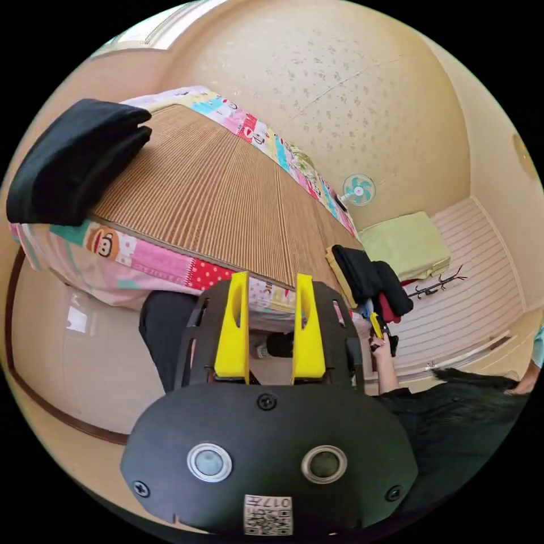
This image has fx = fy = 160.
patterned quilt (x, y):
(141, 255)
range delta the point at (312, 147) minus the point at (162, 301):
0.967 metres
camera depth of the fan:
1.381 metres
woven mat pixel:
(226, 192)
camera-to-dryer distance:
no dryer visible
